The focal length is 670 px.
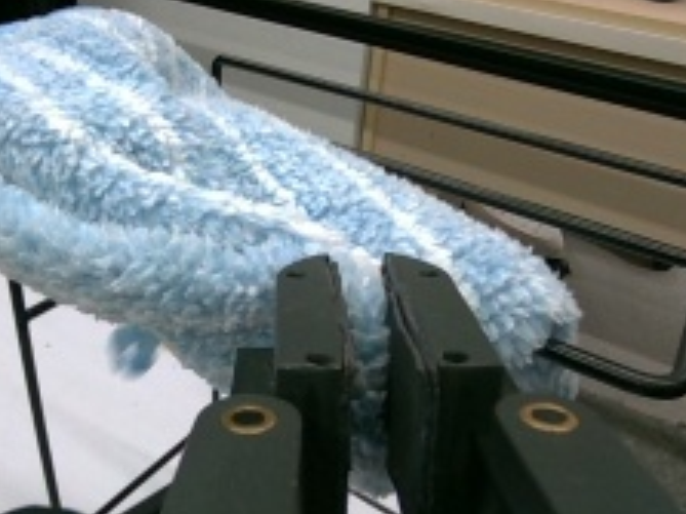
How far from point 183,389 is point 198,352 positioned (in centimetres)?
36.4

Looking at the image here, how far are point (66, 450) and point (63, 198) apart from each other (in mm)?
339

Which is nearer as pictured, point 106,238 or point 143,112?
point 106,238

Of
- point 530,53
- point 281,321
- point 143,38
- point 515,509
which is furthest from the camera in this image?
point 530,53

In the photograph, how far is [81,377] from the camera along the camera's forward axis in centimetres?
46.8

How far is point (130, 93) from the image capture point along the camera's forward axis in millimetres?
154

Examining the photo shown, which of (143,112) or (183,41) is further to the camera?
(183,41)

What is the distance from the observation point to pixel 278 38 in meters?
1.529

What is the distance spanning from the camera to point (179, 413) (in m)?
0.450

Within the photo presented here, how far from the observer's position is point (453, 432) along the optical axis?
7.7 centimetres

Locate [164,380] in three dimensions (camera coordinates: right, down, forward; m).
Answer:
(-0.130, 0.089, 0.475)

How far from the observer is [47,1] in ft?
4.739

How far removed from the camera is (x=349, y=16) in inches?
43.04

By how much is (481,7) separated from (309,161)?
122.8 centimetres

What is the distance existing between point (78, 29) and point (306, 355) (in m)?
0.131

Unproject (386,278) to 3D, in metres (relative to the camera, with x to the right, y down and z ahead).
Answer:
(0.007, 0.003, 0.107)

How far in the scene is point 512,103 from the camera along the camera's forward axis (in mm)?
1367

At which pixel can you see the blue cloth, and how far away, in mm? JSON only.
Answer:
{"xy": [155, 207], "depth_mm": 125}
